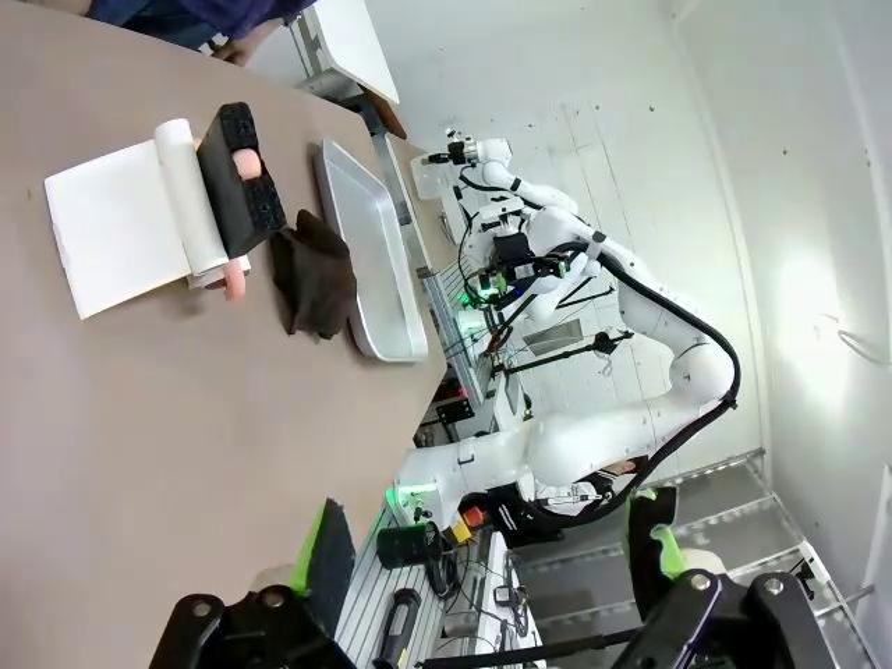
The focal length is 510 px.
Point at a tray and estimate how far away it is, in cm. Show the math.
Location: (385, 317)
Edge pixels: (345, 151), (395, 361)
Apparent size = sqrt((395 - 345)^2 + (361 - 151)^2) = 216 px
Actual size: about 36.3 cm
Depth = focal length * actual size / apparent size = 510 * 36.3 / 216 = 85.7 cm
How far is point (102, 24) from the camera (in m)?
0.31
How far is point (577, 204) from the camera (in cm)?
375.9
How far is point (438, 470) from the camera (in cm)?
101.0
